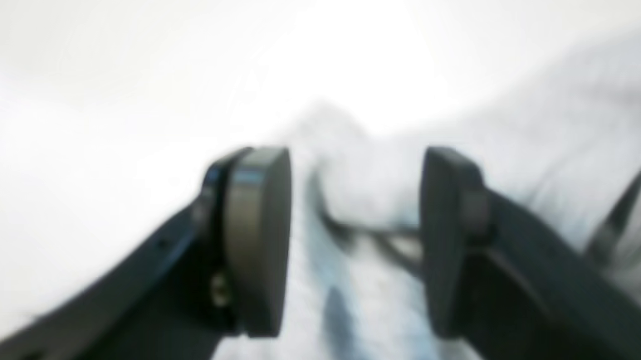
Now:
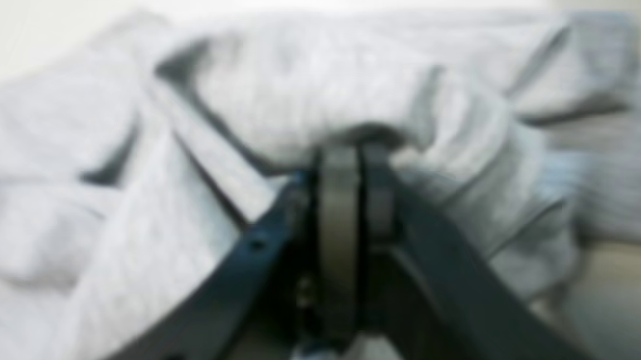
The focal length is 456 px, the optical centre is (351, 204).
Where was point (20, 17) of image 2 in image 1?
[228, 28]
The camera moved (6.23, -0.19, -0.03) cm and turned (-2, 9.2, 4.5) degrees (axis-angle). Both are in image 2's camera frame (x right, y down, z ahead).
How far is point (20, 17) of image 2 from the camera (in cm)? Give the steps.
In image 1: (228, 28)
Lens distortion: small
Without the rotation = (228, 28) rotated by (2, -9.2, -4.5) degrees = (127, 12)
Shift in x = 127 - 20 = 107 px
Pixels from centre = 127 - 351 = -224 px
Depth = (focal length × move right - pixels from centre × move ahead) / shift = (456 × 6.23 - (-224) × (-0.03)) / 107 = (2840.88 - 6.72) / 107 = 2834.16 / 107 = 26.5 cm
